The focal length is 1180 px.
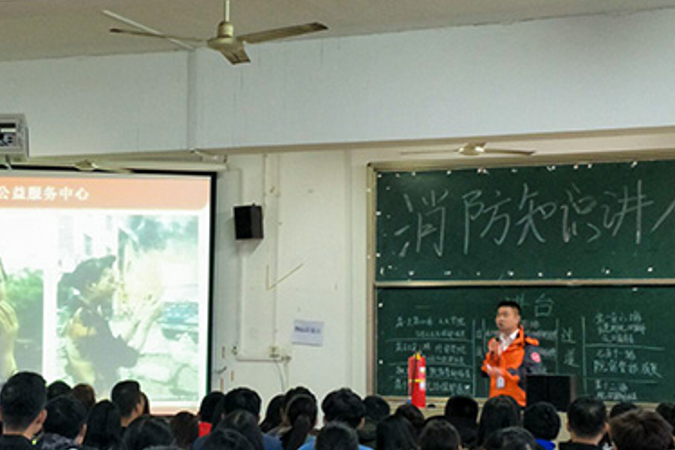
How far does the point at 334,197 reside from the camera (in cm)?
1017

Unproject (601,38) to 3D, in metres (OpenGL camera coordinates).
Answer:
(1.55, 1.09, -7.03)

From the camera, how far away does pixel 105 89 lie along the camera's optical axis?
26.9ft

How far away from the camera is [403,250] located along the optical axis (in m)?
9.83

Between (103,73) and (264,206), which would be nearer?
(103,73)

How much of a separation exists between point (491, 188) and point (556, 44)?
2585 mm

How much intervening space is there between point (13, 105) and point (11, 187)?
6.40 feet

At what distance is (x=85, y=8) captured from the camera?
4.66 m

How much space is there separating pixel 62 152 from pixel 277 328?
2.88 metres

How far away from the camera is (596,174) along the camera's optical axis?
921 cm

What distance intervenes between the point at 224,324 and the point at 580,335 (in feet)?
10.4

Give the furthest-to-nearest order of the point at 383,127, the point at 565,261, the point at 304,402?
the point at 565,261, the point at 383,127, the point at 304,402

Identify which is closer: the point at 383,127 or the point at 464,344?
the point at 383,127

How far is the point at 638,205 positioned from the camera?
9.06 metres

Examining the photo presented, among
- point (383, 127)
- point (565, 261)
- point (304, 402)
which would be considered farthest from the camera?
point (565, 261)

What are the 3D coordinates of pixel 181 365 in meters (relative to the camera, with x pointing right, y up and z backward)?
(-1.38, -1.24, -10.33)

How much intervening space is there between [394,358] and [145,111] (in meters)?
3.14

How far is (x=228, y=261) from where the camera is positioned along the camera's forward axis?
10.5m

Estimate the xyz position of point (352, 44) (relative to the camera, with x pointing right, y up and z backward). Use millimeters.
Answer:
(97, 1156, -7586)

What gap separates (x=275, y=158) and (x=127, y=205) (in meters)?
1.37

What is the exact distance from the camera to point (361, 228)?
396 inches

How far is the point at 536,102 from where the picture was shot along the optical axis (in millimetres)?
7101
